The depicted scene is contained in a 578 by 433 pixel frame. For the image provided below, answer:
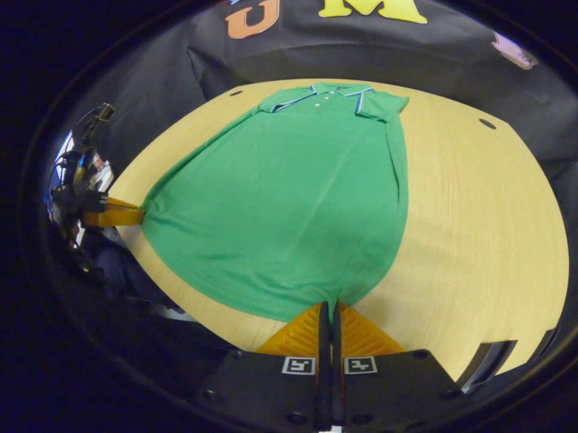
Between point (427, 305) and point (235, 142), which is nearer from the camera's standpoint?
point (427, 305)

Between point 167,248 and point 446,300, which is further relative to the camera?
point 167,248

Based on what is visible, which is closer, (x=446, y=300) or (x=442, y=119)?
(x=446, y=300)

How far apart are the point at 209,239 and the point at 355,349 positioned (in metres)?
0.202

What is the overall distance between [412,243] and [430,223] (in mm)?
38

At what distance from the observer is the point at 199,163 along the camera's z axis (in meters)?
0.326

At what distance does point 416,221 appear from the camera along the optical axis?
0.170 m

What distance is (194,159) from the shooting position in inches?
13.47

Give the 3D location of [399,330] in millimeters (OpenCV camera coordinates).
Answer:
(88, 112, 117)

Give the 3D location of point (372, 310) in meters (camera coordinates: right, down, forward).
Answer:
(0.067, 0.092, 0.136)

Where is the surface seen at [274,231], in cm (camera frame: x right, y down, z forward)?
(-1.6, 1.8, 20.6)

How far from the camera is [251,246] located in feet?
0.669

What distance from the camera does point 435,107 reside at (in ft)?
1.018

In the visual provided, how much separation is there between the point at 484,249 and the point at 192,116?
888 millimetres

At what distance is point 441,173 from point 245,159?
0.293 metres

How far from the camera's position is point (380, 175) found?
214mm

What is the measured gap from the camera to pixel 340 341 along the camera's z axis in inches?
3.21

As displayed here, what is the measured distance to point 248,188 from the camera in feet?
0.830

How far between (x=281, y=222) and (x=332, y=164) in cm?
11.2

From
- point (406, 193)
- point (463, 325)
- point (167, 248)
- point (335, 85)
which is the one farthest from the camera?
point (335, 85)

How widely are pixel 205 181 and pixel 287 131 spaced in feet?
0.558

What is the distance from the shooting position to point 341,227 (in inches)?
7.45

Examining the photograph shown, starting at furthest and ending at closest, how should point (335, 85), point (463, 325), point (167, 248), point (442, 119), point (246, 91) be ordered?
point (246, 91)
point (335, 85)
point (442, 119)
point (167, 248)
point (463, 325)
